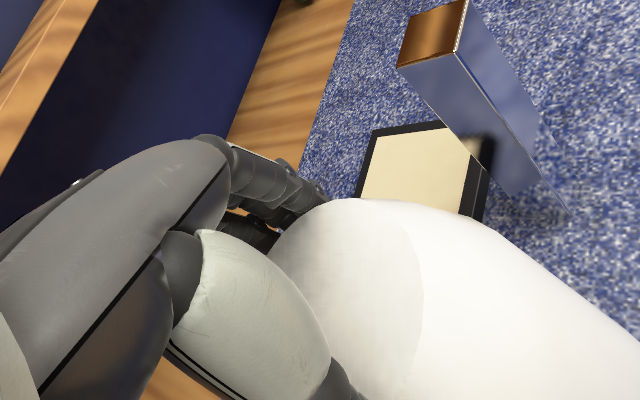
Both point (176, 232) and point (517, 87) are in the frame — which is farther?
point (517, 87)

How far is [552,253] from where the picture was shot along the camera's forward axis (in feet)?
1.255

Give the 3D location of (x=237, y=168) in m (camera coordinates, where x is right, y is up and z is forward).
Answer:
(-0.023, 0.009, 0.124)

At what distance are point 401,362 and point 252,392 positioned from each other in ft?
0.160

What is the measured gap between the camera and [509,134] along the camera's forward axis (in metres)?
0.293

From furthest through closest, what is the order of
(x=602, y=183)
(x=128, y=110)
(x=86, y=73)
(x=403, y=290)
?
(x=128, y=110), (x=86, y=73), (x=602, y=183), (x=403, y=290)

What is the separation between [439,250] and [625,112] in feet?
1.199

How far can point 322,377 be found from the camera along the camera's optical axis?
0.085 m

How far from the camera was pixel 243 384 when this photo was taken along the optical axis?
0.078m

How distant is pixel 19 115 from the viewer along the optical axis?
433mm

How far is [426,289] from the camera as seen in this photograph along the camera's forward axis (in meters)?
0.118

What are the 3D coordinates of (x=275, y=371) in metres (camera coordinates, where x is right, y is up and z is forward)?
(-0.008, -0.031, 0.079)

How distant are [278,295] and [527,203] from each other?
1.171ft

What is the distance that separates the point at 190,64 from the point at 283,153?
290 millimetres

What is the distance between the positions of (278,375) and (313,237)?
0.081 meters

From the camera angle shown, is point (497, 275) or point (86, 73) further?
point (86, 73)

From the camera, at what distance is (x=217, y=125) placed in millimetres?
914

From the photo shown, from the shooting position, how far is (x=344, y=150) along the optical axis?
62.4 cm

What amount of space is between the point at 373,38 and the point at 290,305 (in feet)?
2.214

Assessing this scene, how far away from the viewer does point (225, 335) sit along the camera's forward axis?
74 mm

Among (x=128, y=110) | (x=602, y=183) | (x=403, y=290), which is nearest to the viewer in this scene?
(x=403, y=290)

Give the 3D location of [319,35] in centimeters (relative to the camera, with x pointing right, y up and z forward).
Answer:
(-0.1, 31.9, 85.3)
